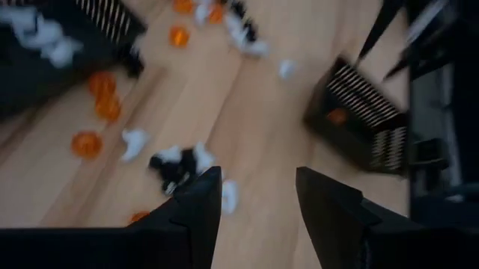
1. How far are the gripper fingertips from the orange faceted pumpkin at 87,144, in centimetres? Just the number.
17.3
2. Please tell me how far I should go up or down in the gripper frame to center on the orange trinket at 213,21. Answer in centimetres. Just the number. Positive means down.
-9.0
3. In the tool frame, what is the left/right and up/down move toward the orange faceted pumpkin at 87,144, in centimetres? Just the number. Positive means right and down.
-14.3, 2.1
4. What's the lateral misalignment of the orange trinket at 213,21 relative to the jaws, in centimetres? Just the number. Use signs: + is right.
-4.8
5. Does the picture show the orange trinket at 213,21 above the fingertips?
yes
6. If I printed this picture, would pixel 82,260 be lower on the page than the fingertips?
yes
